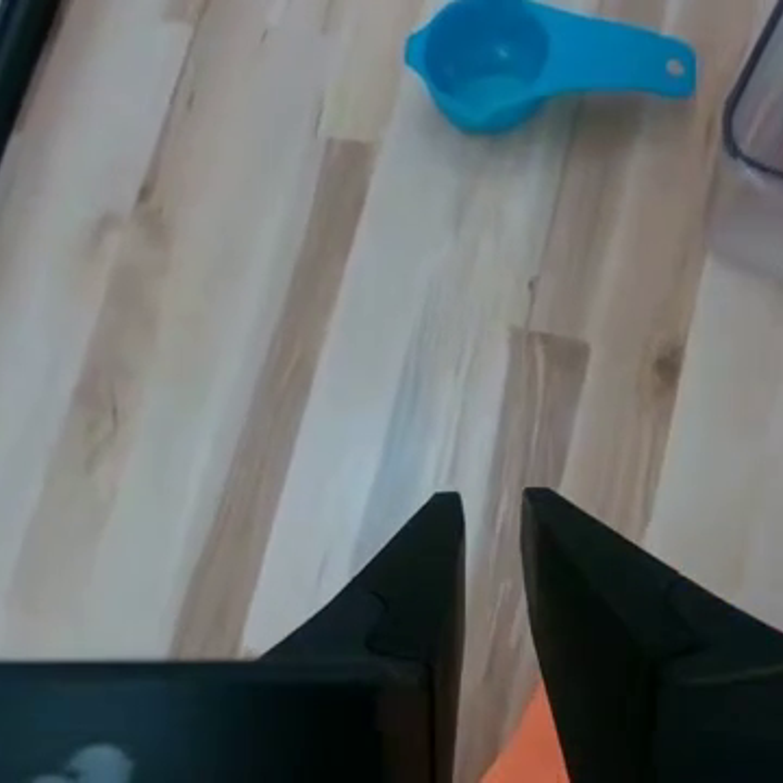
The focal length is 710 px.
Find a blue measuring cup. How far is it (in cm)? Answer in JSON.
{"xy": [501, 53], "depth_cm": 35.9}
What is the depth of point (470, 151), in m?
0.372
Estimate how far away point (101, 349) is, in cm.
38.3
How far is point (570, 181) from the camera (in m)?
0.360
